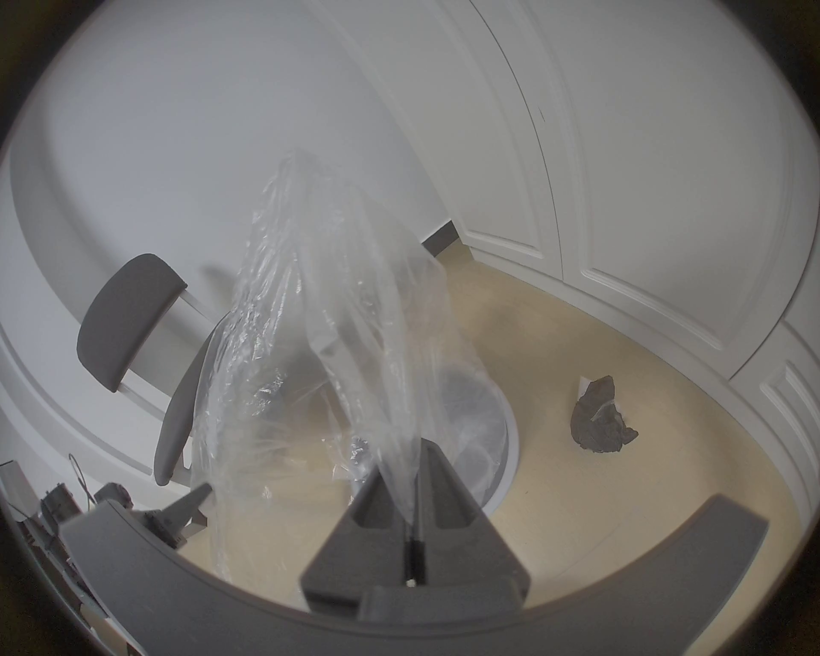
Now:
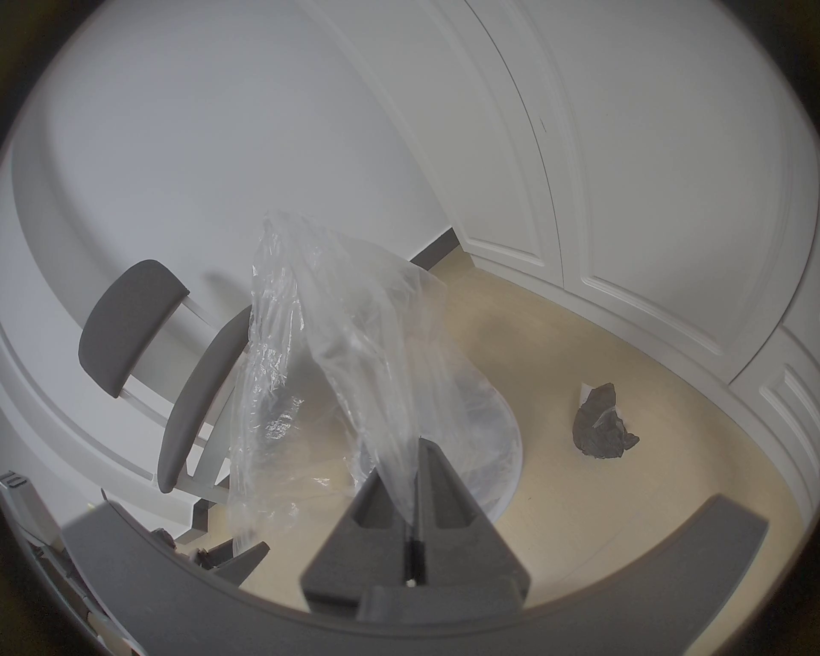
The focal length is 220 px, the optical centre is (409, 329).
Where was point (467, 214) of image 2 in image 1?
[467, 207]
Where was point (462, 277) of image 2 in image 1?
[461, 270]
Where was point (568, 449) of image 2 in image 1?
[566, 443]
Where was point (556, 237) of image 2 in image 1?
[555, 228]
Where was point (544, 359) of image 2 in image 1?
[542, 352]
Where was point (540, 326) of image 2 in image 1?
[538, 319]
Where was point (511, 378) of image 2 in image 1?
[509, 371]
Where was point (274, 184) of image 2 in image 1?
[272, 176]
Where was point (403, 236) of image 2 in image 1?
[402, 228]
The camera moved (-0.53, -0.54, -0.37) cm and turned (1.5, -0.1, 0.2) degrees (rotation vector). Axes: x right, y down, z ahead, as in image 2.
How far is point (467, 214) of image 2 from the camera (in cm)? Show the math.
Same point in image 1: (467, 207)
Lens distortion: too large to triangulate
Depth by eye ≈ 56.0 cm
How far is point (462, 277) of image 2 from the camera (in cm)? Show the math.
Same point in image 1: (461, 270)
Lens distortion: small
Corrected for the turn = (461, 270) rotated by (-1.5, 0.1, -0.2) degrees = (461, 276)
Parallax in x = 461 - 462 = -1 px, too small to triangulate
Depth by eye ≈ 81.2 cm
